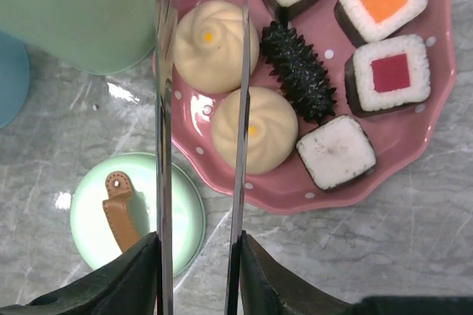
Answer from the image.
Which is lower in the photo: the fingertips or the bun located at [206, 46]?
The fingertips.
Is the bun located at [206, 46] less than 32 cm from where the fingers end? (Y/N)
Y.
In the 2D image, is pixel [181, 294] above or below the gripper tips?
Below.
